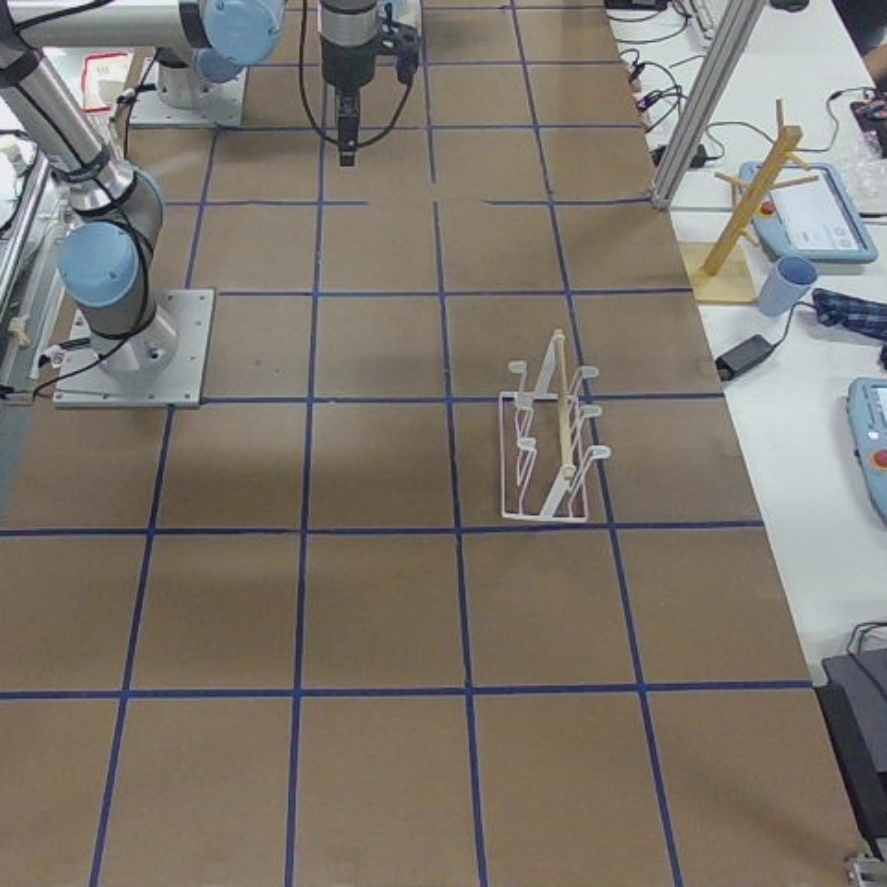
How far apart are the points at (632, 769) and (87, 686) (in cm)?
74.5
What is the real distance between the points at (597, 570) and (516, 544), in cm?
12.5
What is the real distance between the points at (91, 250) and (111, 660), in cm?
60.4
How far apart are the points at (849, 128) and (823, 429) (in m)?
0.895
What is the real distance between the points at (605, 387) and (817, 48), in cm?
137.0
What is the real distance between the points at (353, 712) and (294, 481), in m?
0.363
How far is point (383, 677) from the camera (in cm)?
95.5
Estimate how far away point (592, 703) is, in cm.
93.4
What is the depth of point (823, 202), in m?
1.479
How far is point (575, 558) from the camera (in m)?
1.035
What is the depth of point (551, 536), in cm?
105.4
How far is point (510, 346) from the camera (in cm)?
123.0
